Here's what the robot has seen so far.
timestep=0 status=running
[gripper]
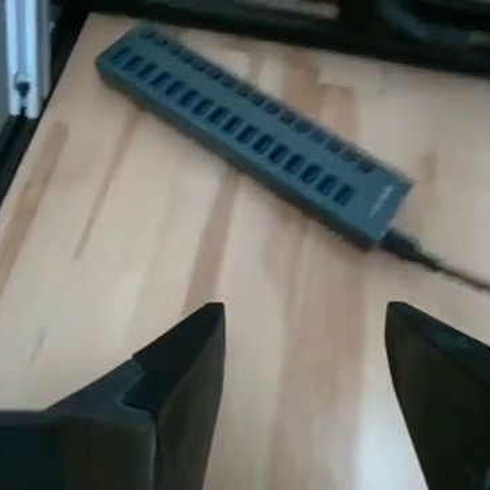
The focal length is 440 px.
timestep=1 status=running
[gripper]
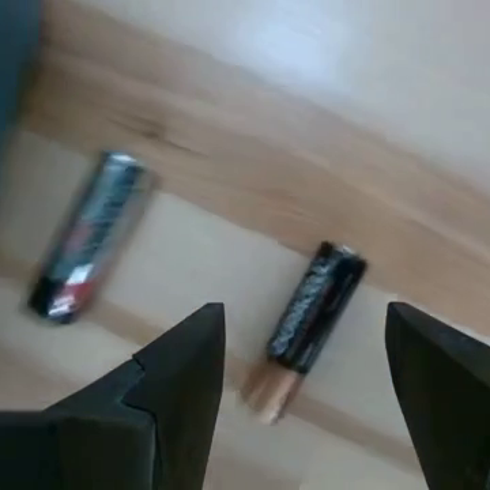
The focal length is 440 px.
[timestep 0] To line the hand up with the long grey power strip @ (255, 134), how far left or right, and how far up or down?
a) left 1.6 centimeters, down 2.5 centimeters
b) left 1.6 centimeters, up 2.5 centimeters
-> b)
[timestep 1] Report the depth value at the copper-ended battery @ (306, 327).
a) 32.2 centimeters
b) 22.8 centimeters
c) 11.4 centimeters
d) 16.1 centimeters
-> c)
